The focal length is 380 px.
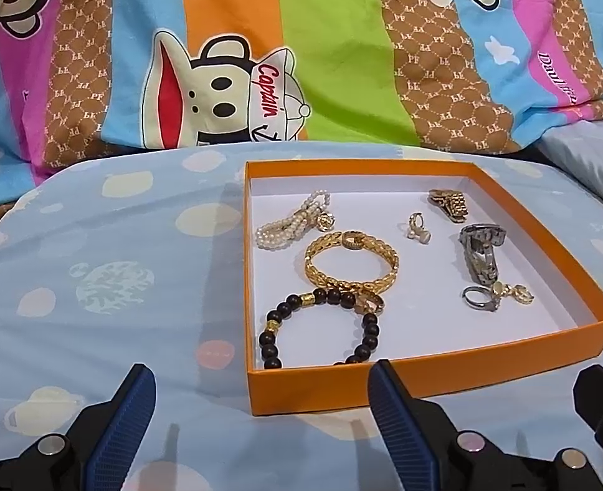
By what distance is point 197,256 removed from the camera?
0.245 metres

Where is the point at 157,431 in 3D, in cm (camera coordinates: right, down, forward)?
(-6.0, 8.0, 14.3)

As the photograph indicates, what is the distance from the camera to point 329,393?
0.146 meters

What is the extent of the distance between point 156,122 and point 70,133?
125 millimetres

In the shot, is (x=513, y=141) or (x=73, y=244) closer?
(x=73, y=244)

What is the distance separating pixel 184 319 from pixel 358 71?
1.333ft

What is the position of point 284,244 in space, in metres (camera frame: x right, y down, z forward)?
(-0.011, -0.001, 0.257)

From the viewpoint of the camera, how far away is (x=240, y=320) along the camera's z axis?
0.200m

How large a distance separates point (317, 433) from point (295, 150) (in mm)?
310

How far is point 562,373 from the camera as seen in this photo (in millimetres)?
166

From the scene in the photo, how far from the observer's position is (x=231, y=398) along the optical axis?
0.525 ft

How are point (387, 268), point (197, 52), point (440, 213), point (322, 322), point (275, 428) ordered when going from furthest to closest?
point (197, 52) > point (440, 213) > point (387, 268) > point (322, 322) > point (275, 428)

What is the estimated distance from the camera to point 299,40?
0.454 m

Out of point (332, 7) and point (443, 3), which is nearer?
point (332, 7)

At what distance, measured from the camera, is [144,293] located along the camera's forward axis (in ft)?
0.701

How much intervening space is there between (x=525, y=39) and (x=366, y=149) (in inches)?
16.72

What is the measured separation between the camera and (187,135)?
453mm
